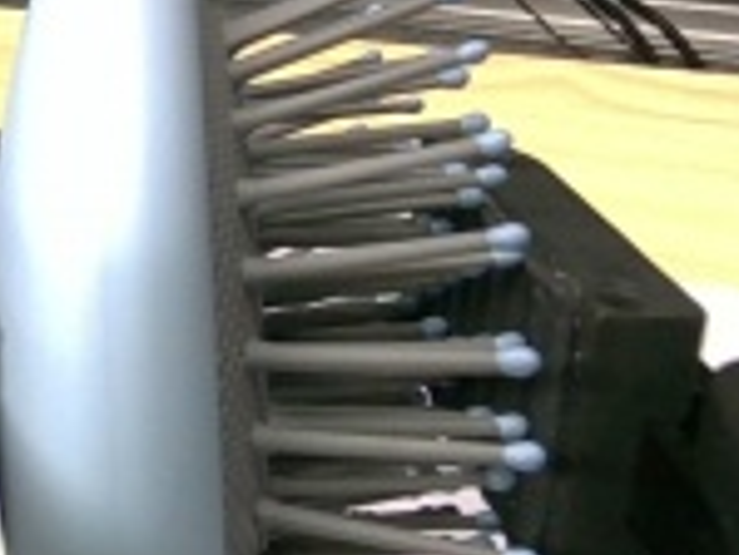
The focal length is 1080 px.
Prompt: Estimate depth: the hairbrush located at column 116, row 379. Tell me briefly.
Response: Along the camera's viewing axis, the hairbrush located at column 116, row 379 is 7.2 cm out.

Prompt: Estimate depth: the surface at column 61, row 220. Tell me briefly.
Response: Along the camera's viewing axis, the surface at column 61, row 220 is 7.3 cm out.

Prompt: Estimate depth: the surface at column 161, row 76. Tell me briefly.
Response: Along the camera's viewing axis, the surface at column 161, row 76 is 8.0 cm out.

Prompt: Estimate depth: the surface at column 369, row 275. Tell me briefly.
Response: Along the camera's viewing axis, the surface at column 369, row 275 is 9.1 cm out.

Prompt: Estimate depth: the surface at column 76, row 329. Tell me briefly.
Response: Along the camera's viewing axis, the surface at column 76, row 329 is 7.2 cm out.

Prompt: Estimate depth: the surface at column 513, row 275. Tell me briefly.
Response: Along the camera's viewing axis, the surface at column 513, row 275 is 9.0 cm out.

